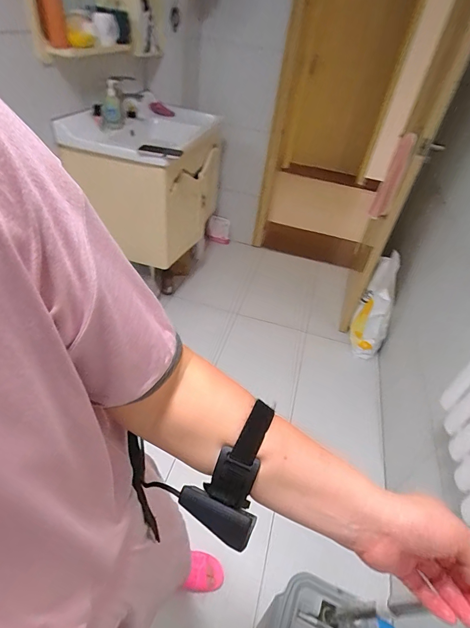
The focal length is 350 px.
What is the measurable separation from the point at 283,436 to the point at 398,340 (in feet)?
5.187

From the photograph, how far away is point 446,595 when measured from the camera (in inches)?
12.55

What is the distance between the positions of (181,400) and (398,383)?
5.584ft

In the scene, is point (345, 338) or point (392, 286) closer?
point (392, 286)

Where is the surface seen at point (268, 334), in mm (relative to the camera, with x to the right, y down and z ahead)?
(188, 115, 1990)

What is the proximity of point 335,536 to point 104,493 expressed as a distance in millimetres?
197

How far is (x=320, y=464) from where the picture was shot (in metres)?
0.304

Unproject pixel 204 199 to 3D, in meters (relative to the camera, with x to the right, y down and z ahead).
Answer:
(-0.143, -0.533, 1.656)

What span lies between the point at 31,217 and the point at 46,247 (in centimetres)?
1.7

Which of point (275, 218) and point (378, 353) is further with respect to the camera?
point (275, 218)

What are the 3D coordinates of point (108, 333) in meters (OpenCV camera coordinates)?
(-0.084, 0.013, 0.234)

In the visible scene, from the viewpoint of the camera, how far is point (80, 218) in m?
0.221

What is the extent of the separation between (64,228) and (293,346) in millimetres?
1839

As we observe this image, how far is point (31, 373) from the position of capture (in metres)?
0.204

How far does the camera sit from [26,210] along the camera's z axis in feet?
0.599

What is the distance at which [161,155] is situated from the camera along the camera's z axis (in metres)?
1.261

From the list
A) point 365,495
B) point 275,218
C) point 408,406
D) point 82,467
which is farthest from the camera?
point 275,218

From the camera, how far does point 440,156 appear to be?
1.271m

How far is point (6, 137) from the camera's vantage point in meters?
0.179

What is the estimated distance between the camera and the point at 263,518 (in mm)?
1076

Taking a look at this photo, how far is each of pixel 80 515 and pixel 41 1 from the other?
136.0cm

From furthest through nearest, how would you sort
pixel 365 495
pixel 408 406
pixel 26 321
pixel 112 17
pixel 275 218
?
pixel 275 218, pixel 408 406, pixel 112 17, pixel 365 495, pixel 26 321

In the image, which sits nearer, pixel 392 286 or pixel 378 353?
pixel 392 286
